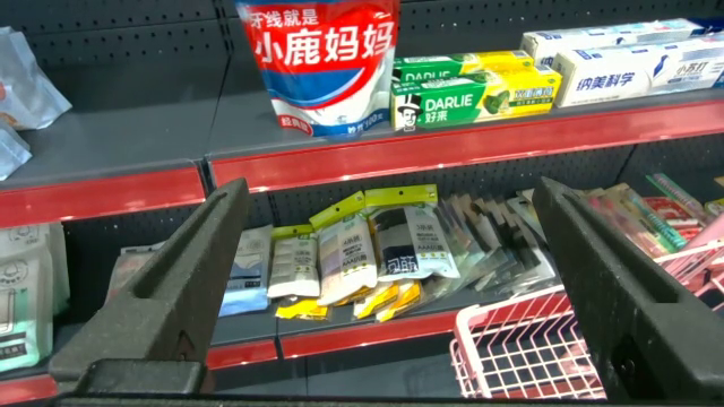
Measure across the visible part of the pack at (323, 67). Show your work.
Physical size ≈ 13.1 cm
Opposite edges: (260, 67), (391, 67)
Apparent size = 391 - 260 = 131 px
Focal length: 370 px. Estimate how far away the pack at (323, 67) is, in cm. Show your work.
Distance from the camera = focal length · physical size / apparent size = 370 · 13.1 / 131 = 37.0 cm
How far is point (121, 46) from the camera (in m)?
0.585
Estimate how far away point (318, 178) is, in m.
0.408
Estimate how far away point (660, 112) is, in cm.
44.2
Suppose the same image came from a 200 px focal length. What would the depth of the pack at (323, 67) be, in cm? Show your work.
Distance from the camera = focal length · physical size / apparent size = 200 · 13.1 / 131 = 20.0 cm
